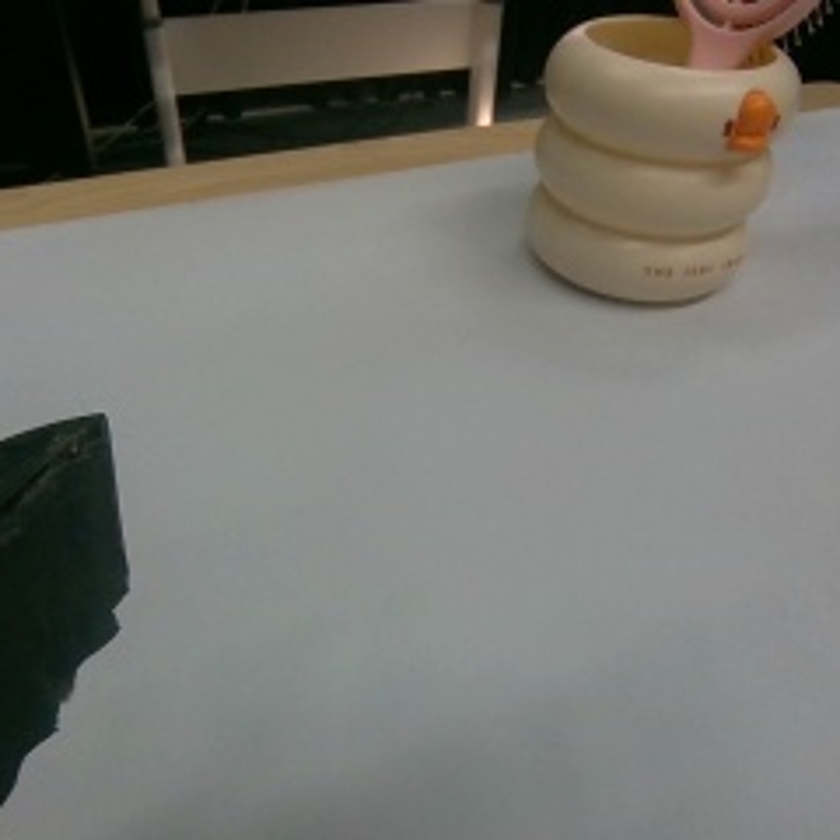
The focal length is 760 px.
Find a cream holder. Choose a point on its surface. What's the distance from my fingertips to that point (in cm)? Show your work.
Where the fingertips would meet: pixel (492, 464), depth ≈ 11.2 cm
Cream holder: pixel (656, 131), depth ≈ 28.4 cm
Ahead = object depth − fingertip depth = 28.4 − 11.2 = 17.2 cm
Right of the fingertips ≈ 7.8 cm
Down from the fingertips ≈ -11.5 cm
Total distance = √(ahead² + right² + down²) = √(17.2² + 7.8² + (-11.5)²) = 22.1 cm
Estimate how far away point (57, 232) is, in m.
0.362
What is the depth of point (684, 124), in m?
0.280
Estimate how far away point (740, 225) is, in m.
0.326
